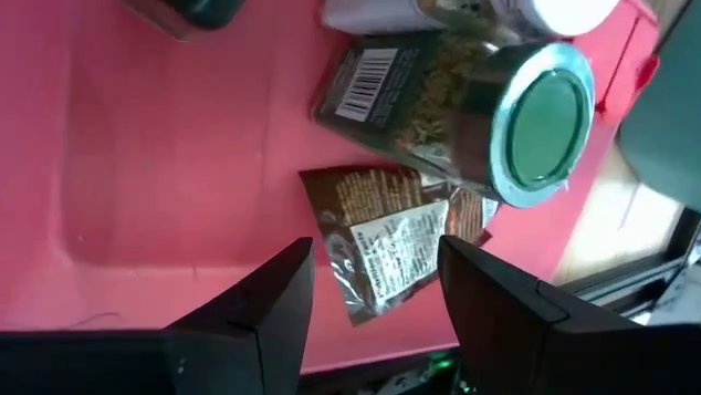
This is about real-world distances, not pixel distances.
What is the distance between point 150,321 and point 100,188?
0.223 feet

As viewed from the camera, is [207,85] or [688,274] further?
[688,274]

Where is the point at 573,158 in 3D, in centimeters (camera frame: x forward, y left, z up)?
(10.5, -6.5, 1.1)

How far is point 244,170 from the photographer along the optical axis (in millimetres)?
173

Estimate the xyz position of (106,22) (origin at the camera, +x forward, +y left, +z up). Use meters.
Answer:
(0.130, 0.089, 0.064)

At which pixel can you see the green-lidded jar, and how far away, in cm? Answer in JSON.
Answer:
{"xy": [518, 113], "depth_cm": 9.0}

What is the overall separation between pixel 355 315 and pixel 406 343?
31 millimetres

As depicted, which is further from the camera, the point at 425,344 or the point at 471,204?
the point at 471,204

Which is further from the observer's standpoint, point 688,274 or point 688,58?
point 688,274

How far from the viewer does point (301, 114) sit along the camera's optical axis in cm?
17.6

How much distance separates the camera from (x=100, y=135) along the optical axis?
0.141 meters

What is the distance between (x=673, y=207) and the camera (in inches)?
17.35

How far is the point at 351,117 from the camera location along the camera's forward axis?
14.0 centimetres

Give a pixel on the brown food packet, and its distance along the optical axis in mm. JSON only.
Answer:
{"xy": [385, 247], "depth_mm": 192}

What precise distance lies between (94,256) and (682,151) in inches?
15.36

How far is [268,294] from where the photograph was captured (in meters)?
0.070

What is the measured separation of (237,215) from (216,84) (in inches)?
2.44

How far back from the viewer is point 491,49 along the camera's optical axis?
97 millimetres

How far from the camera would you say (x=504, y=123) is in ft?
0.298
